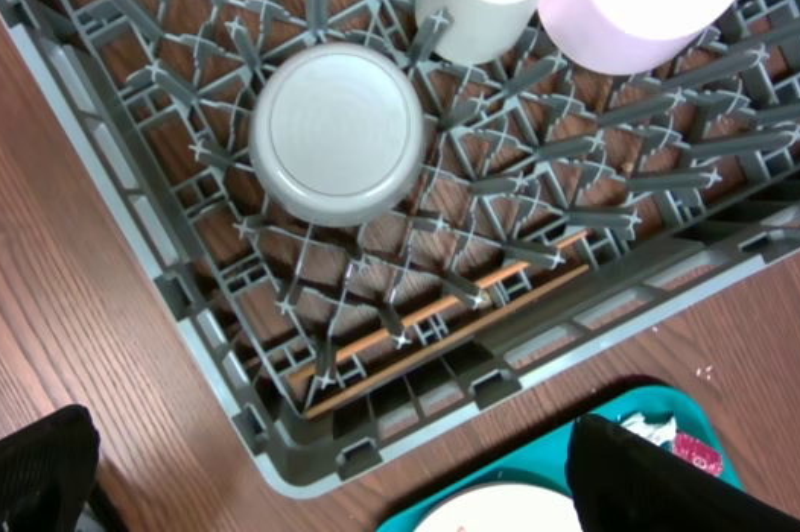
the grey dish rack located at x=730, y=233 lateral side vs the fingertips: right
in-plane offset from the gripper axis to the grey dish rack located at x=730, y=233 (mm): right by 267, down by 57
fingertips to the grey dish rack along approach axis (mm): 234
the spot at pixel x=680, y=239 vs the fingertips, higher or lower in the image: higher
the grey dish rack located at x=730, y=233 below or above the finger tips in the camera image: above
